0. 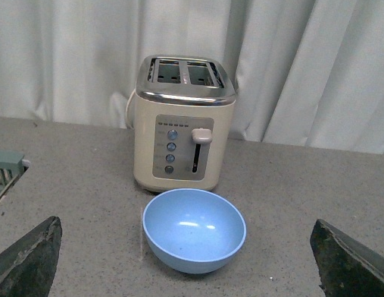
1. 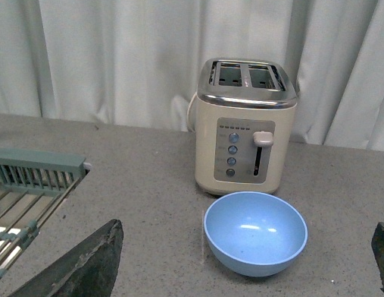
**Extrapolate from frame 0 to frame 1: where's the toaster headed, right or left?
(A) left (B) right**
(B)

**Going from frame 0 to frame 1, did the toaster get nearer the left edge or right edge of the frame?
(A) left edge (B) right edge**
(B)

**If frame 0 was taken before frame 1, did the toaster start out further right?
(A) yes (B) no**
(B)

